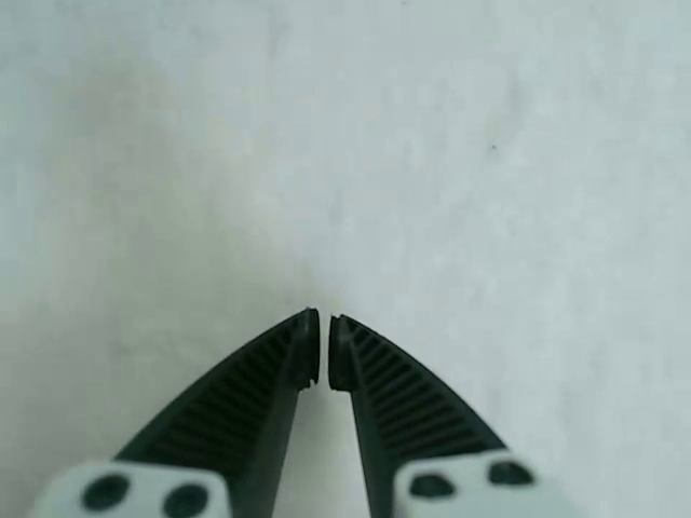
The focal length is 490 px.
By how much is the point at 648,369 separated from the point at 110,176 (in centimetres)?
15.4

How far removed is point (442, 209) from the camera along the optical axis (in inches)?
5.26

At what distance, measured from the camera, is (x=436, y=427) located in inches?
3.53

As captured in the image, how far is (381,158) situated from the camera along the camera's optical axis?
0.136 m

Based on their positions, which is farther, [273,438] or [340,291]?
[340,291]

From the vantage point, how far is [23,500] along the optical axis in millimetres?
134

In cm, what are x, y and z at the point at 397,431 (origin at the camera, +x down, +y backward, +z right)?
(3.3, -8.9, 1.1)

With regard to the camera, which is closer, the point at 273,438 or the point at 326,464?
the point at 273,438

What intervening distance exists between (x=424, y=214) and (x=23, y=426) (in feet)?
0.412

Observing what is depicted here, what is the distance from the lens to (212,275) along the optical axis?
5.41 inches

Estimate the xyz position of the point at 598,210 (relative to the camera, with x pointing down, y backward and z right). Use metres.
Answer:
(-0.011, -0.130, 0.068)

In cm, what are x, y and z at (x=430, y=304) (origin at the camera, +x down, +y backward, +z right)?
(1.4, -13.2, 2.4)

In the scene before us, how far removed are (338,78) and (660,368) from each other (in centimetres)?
11.5

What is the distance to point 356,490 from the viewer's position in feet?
0.437

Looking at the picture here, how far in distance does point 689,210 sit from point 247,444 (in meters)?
0.123

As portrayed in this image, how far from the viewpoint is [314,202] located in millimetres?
137

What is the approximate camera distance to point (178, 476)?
0.075 m

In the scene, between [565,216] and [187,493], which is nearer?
[187,493]

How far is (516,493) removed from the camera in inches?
2.87

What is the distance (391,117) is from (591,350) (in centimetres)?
8.1

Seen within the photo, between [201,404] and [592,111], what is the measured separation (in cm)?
12.2
